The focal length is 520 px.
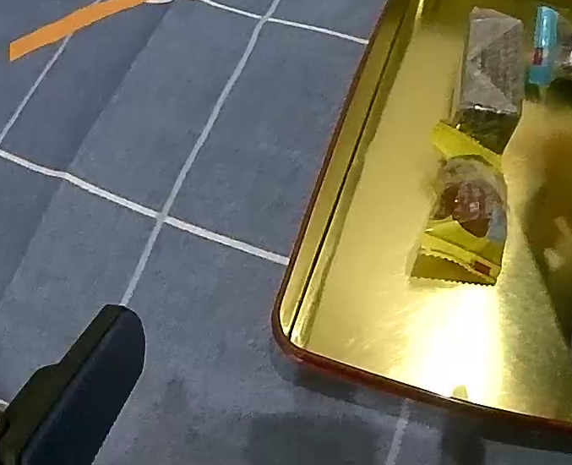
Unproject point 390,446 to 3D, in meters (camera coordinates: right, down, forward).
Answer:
(0.037, 0.083, 0.185)

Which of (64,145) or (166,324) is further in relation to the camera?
(64,145)

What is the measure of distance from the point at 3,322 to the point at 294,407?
14.0 centimetres

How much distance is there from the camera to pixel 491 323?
0.196 metres

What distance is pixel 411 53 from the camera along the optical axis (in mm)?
250

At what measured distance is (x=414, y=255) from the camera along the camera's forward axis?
21.1 centimetres

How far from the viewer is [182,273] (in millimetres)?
223

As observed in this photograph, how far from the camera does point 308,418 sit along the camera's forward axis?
0.194m

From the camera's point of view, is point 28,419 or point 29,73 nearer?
point 28,419

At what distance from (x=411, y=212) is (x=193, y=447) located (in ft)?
0.440

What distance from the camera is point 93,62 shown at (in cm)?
27.9

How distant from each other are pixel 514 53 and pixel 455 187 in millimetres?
69

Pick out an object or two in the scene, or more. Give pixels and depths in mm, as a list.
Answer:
- blue-wrapped candy [555,56]: 220 mm
- yellow-wrapped sweet [464,212]: 189 mm
- gold tin tray [345,128]: 186 mm
- dark flat packet [489,68]: 201 mm

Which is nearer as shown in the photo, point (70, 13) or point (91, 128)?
point (91, 128)

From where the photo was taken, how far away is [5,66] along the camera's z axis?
0.950 feet

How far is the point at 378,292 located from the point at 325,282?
21mm

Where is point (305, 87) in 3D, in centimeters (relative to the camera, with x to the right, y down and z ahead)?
(0.9, -7.2, 25.2)

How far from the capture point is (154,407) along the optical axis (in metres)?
0.204
